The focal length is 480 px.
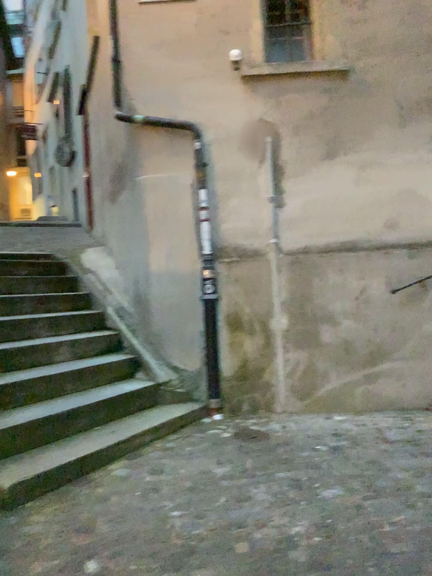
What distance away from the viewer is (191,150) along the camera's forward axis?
4.13 meters

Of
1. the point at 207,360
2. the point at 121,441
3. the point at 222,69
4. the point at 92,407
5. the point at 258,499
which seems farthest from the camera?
the point at 222,69

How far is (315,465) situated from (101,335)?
2.30 metres

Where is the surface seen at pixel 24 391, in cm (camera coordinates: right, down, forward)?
(-131, 75, 328)

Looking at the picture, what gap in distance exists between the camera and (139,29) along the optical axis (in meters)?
4.13

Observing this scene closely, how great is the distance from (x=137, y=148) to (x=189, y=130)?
1.56 ft

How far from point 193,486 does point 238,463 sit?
374 mm

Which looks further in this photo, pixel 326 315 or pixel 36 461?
pixel 326 315

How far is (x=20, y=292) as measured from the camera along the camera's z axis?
14.7 ft

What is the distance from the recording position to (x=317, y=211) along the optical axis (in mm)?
4066

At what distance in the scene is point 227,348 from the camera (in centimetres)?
391

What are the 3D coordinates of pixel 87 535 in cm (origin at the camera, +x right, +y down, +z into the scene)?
(-57, 114, 214)

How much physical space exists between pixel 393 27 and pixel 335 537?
13.3ft

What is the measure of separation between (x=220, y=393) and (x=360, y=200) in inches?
79.0

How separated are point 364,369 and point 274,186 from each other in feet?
5.54

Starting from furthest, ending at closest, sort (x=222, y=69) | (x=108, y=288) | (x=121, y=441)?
(x=108, y=288) > (x=222, y=69) > (x=121, y=441)

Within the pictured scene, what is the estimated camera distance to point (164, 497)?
247cm

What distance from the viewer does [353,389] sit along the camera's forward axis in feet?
12.6

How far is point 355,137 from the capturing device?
4.14 metres

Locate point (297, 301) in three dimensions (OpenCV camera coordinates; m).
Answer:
(0.68, 0.16, 3.94)

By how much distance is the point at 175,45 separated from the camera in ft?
13.6

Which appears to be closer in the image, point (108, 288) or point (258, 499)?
point (258, 499)

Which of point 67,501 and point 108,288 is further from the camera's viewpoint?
point 108,288
